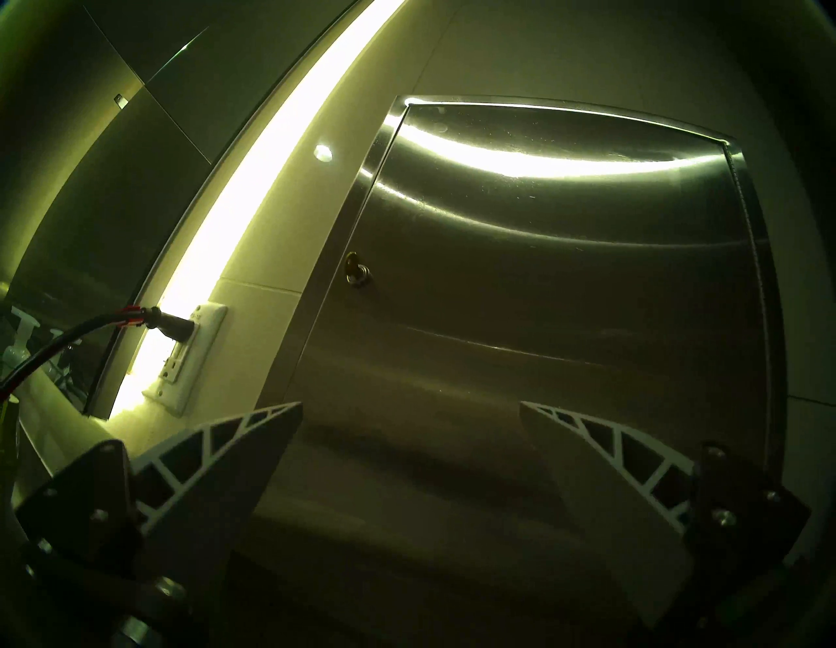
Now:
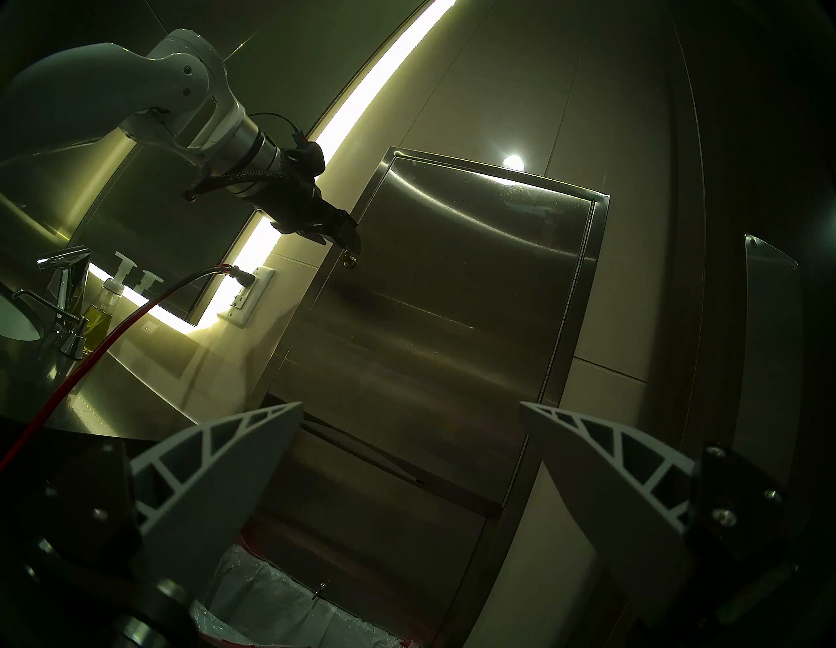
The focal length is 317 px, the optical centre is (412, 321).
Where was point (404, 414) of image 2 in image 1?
[524, 581]
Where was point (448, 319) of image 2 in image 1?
[579, 363]
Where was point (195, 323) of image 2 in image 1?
[105, 414]
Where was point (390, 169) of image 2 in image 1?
[403, 124]
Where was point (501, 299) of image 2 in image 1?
[666, 310]
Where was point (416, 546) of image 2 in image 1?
out of view
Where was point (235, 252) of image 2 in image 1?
[157, 286]
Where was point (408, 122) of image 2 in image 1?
[417, 67]
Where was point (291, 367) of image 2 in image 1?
[268, 497]
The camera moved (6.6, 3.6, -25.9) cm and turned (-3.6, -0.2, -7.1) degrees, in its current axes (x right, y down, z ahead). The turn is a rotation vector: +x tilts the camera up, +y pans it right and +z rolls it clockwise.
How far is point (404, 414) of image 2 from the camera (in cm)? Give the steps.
Match in image 1: (524, 581)
Lens distortion: too large to triangulate
Depth ≈ 45.5 cm
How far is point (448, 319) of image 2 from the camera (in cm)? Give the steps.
Match in image 1: (579, 363)
Lens distortion: small
Without the rotation = (579, 363) rotated by (3.6, 0.2, 7.1) degrees = (574, 363)
Parallax in x = 574 - 448 = 126 px
Pixels from centre = 574 - 412 = 162 px
Depth = (focal length · move right - pixels from centre · move ahead) / parallax = (317 · 6.6 - 162 · (-25.9)) / 126 = (2092.2 - (-4195.8)) / 126 = 6288 / 126 = 49.9 cm
